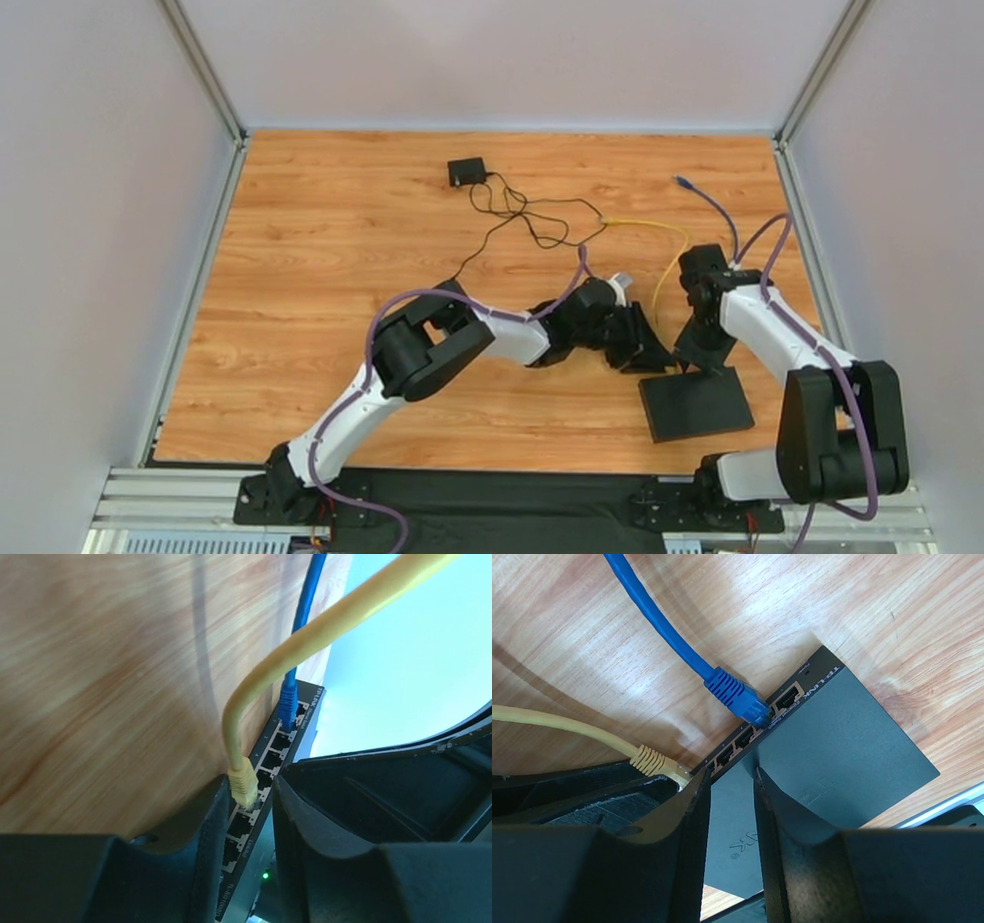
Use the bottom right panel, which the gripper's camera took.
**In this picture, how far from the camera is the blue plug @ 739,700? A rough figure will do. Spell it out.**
thirteen centimetres

